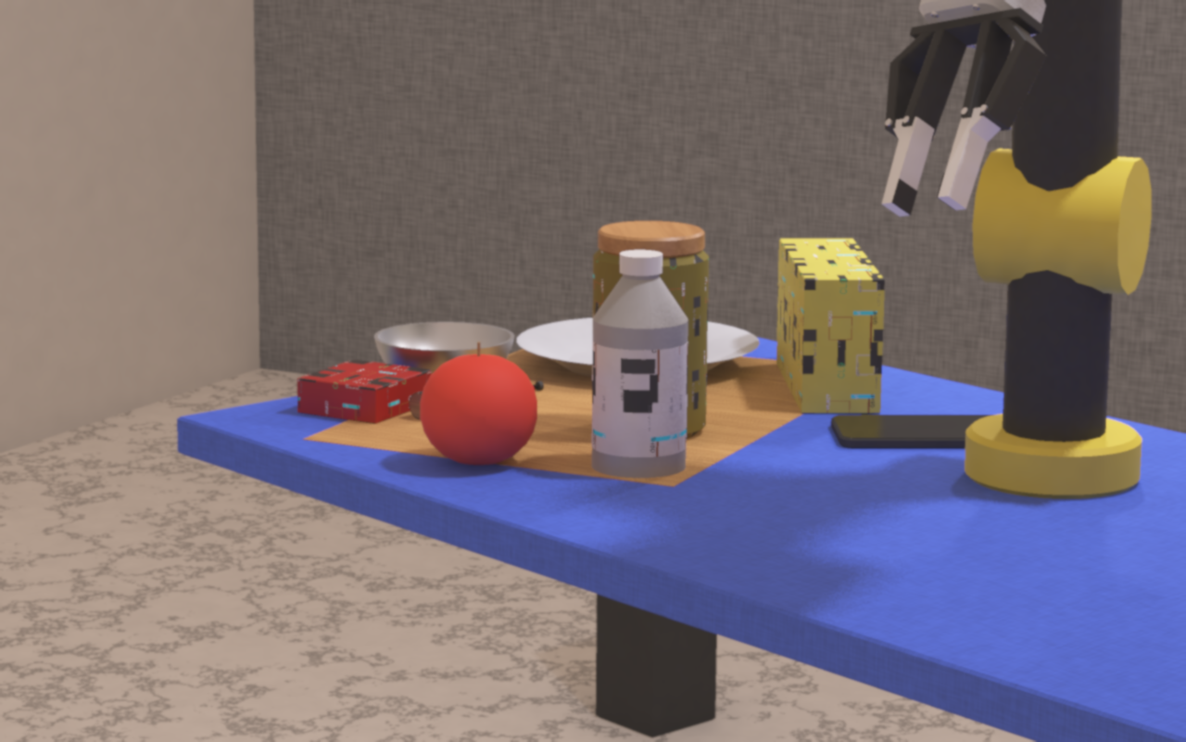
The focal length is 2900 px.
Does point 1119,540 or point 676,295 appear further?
point 676,295

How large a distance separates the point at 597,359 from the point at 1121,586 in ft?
1.418

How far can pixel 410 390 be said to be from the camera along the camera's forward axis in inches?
87.70

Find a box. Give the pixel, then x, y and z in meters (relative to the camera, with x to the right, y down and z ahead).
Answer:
(360, 390), at (-0.175, 0.015, 2.190)

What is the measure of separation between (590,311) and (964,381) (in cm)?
86.0

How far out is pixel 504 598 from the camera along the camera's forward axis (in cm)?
493.6

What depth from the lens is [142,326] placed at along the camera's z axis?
6274mm

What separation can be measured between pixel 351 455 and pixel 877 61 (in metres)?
3.870

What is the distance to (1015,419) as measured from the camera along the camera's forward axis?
6.630ft

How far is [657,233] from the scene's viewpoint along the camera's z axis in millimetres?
2127

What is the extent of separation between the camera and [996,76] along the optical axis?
1.723 metres

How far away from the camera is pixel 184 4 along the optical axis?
628.5 centimetres

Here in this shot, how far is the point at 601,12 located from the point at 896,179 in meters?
4.423

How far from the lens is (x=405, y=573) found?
5078mm

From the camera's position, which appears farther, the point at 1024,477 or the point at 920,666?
the point at 1024,477

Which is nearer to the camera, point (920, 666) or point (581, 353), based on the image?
point (920, 666)

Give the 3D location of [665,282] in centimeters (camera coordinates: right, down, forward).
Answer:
(5.3, -6.4, 210.9)

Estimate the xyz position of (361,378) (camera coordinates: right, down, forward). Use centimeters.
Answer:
(-17.7, 0.6, 221.5)
